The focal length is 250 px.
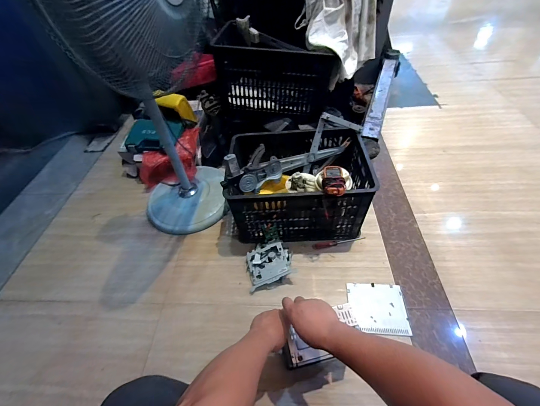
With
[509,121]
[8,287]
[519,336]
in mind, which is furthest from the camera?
[509,121]

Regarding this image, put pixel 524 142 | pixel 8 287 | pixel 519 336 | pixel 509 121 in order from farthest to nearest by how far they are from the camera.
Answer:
pixel 509 121, pixel 524 142, pixel 8 287, pixel 519 336

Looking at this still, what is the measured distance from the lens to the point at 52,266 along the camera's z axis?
3.377 feet

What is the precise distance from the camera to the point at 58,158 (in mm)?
1580

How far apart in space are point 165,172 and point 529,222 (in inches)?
61.43

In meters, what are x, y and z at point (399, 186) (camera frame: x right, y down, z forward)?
(0.595, -0.076, 1.149)

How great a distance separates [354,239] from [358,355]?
0.651 m

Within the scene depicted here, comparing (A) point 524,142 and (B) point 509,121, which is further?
(B) point 509,121

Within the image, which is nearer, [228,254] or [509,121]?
[228,254]

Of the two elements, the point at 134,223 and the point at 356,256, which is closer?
the point at 356,256

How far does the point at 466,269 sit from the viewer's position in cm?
89.5

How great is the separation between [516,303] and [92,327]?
1.394 metres

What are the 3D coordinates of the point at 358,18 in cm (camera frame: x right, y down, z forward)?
(35.9, -75.1, 102.2)

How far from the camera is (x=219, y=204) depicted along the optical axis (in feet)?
3.629

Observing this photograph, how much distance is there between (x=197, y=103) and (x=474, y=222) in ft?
4.915

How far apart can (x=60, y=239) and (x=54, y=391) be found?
2.040ft

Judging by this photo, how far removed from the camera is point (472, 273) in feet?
2.902

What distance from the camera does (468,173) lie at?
1.171m

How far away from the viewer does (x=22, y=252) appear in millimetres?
1103

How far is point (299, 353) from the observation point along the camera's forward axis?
58.7cm

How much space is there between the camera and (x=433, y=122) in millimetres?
1399

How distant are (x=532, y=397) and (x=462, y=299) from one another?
62.1 cm

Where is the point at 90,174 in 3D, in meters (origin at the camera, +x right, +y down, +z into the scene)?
(-1.037, -0.165, 1.448)
